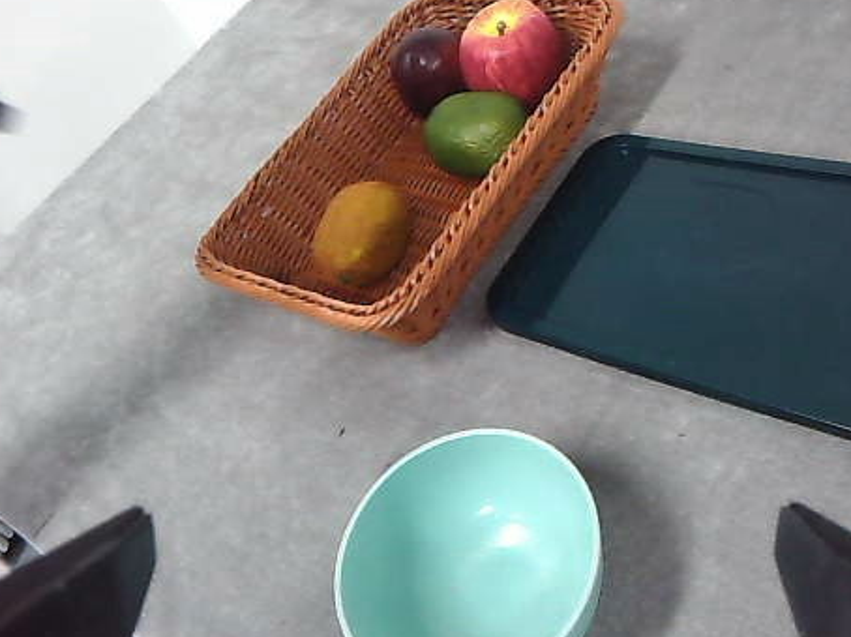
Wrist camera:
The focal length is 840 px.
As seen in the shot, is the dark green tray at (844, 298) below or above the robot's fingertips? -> above
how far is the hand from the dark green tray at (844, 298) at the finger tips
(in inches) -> 14.1 inches
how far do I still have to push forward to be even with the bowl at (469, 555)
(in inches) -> 9.2 inches
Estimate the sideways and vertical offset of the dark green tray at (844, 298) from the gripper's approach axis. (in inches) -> 7.4 inches right, then 2.6 inches down
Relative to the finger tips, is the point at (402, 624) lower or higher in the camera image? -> lower
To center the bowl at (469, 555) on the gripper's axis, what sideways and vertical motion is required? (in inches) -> 0.1 inches right, then 6.9 inches down
